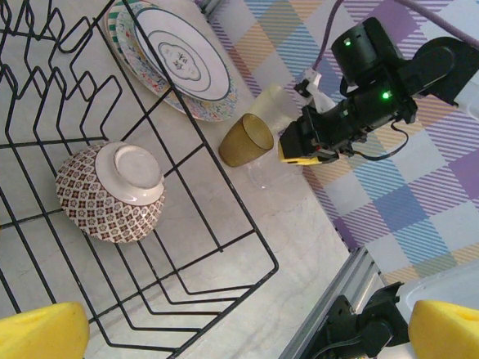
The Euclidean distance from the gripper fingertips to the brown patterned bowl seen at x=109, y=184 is 252 millimeters.
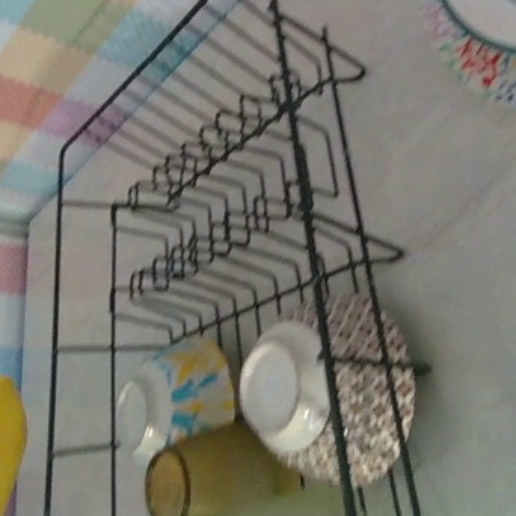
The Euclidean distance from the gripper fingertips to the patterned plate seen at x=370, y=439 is 262 millimeters.
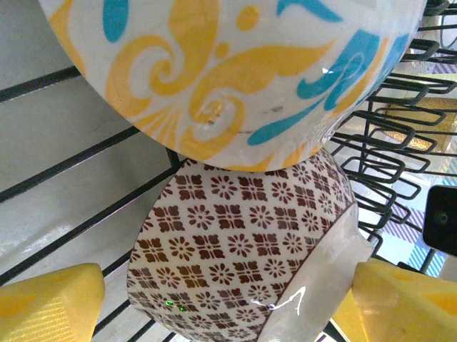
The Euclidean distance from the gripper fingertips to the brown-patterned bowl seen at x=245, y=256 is 18 millimeters.
